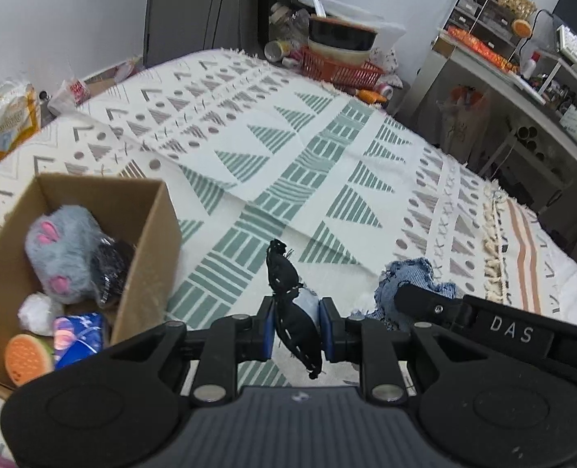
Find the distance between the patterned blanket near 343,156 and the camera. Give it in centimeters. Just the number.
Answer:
45.8
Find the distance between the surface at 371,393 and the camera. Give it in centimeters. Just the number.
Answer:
6.0
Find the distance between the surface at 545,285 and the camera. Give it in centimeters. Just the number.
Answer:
38.7
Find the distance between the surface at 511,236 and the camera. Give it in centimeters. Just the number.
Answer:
45.3
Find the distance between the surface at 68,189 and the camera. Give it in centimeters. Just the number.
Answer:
23.1
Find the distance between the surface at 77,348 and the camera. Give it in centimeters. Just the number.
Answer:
18.9
